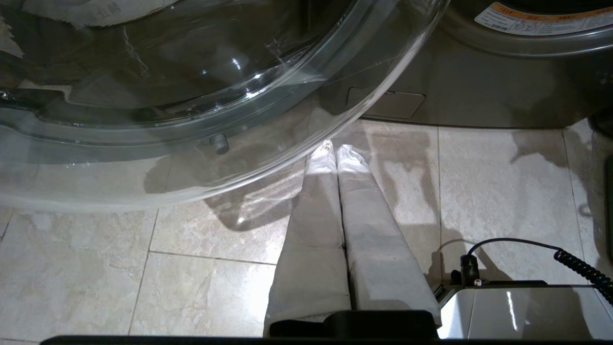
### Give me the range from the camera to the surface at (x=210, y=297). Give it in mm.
I'd say 714 mm.

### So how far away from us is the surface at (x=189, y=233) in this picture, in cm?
I'd say 75.7 cm.

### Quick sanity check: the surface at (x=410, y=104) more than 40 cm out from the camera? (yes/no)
Yes

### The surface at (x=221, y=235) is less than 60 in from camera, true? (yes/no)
Yes

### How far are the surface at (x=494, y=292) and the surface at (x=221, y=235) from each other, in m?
0.567 m

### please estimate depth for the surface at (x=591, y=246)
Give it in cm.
It's 73.9 cm away.

